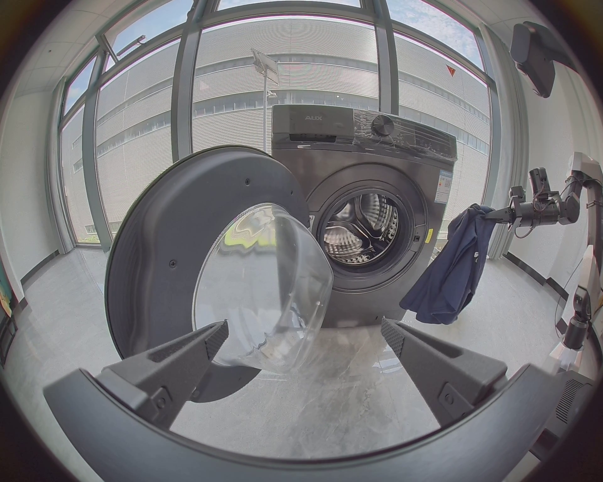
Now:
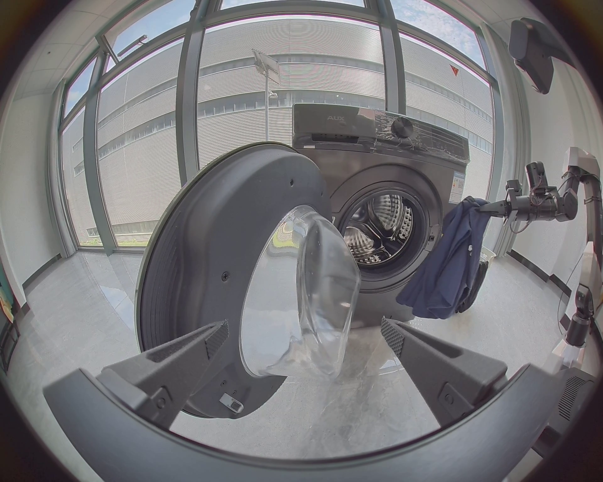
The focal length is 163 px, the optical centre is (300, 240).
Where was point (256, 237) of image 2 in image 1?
[206, 231]
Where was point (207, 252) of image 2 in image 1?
[157, 241]
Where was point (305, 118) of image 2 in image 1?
[282, 118]
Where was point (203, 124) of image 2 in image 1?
[201, 123]
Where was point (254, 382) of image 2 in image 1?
[217, 369]
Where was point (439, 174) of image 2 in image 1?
[423, 173]
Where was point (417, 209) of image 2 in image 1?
[400, 208]
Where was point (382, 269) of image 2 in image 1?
[367, 268]
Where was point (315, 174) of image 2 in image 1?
[281, 173]
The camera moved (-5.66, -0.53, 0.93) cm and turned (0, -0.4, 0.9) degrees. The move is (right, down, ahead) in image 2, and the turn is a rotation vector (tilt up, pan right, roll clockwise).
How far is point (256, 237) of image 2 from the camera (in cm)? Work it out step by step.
Match in image 1: (206, 231)
Lens distortion: too large to triangulate
Estimated depth ≈ 14.6 cm
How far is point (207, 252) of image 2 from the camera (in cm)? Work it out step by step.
Match in image 1: (157, 241)
Lens distortion: too large to triangulate
Estimated depth ≈ 10.0 cm
